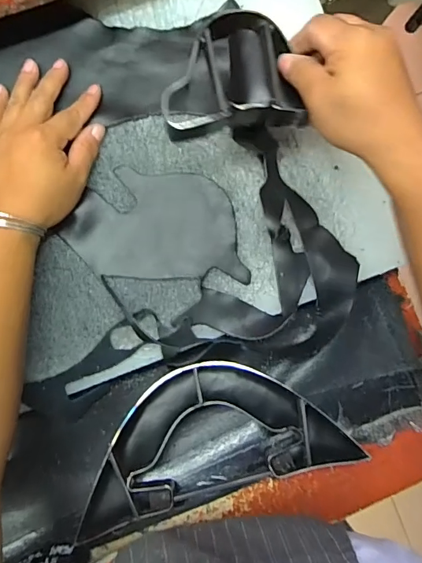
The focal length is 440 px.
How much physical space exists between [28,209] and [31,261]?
0.043 meters

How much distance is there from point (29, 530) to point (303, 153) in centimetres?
44.4

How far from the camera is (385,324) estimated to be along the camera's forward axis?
462 mm

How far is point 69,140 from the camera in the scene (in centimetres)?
39.1

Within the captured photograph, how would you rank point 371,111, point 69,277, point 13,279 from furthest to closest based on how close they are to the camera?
point 69,277, point 13,279, point 371,111

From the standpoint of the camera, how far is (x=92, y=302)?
41.2 centimetres

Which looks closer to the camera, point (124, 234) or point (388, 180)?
point (388, 180)

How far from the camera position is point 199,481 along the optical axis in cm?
42.5

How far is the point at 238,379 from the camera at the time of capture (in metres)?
0.444

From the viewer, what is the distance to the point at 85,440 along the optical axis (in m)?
0.438

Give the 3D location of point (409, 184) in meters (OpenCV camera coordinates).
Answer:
(0.135, -0.066, 0.301)

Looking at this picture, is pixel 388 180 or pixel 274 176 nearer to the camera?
pixel 388 180

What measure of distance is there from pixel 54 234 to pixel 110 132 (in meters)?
0.109

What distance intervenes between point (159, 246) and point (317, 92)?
0.191 metres

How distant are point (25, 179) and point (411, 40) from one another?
5.607ft

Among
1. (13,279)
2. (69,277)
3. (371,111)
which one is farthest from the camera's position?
(69,277)

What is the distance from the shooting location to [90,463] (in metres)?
0.435

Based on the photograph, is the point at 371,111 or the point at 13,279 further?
the point at 13,279

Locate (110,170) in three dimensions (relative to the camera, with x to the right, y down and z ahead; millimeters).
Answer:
(-95, -104, 417)

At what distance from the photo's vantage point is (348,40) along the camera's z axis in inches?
11.64

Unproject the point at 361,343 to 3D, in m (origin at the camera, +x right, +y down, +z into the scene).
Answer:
(0.156, 0.064, 0.458)

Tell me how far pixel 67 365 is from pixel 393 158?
1.050 ft

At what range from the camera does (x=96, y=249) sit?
41.3 cm
